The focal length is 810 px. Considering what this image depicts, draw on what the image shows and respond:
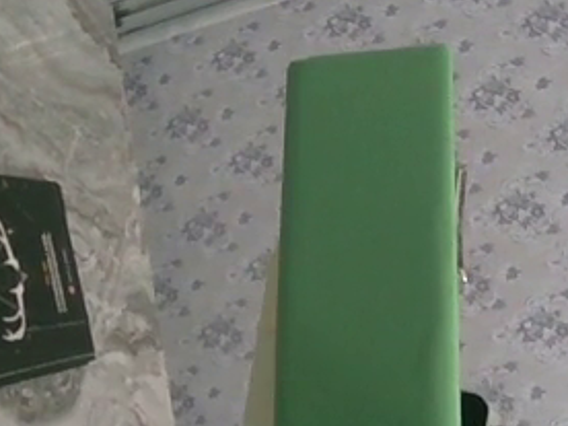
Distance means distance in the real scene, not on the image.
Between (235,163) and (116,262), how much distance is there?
188 mm

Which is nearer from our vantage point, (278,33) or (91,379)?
(91,379)

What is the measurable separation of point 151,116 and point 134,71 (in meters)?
0.059

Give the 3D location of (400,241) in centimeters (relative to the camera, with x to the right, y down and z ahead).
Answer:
(1.2, 0.3, 8.0)

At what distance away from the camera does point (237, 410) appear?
83.9 cm

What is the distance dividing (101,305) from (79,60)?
0.813 feet

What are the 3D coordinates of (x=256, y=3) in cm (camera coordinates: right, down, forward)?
(-2.9, -23.0, 93.5)

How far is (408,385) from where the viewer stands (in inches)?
2.92

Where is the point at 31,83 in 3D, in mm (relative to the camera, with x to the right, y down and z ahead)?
(-216, -109, 728)

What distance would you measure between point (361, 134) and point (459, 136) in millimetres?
778

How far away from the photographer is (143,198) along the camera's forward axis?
92.0cm

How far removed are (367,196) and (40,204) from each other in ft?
1.992

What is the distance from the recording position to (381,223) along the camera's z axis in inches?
3.20

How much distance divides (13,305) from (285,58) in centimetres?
44.5

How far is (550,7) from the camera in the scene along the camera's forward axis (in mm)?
827

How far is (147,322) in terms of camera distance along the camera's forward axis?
815mm

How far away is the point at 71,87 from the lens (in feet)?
2.595

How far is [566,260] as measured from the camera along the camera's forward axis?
774 millimetres

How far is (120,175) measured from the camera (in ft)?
2.745

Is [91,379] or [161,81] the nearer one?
[91,379]
